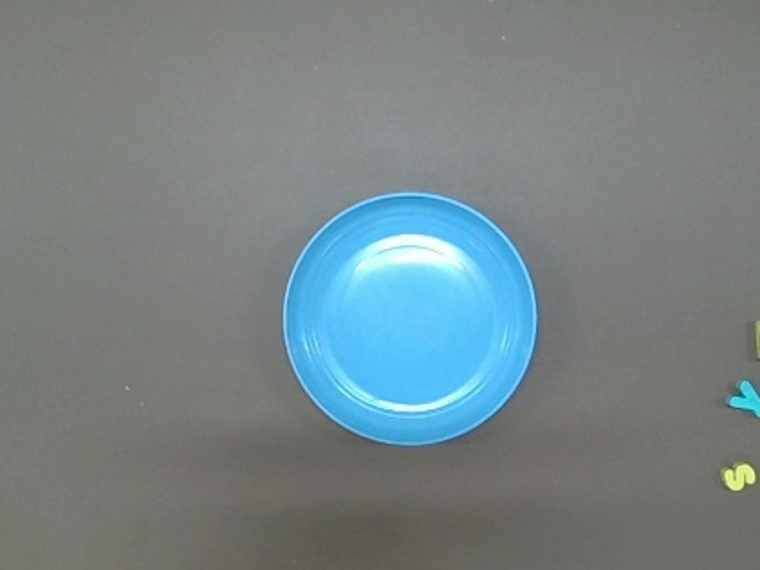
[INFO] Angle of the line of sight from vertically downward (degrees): 2
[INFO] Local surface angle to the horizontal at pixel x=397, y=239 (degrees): 8
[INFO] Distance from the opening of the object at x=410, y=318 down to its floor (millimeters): 19
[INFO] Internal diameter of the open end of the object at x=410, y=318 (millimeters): 185
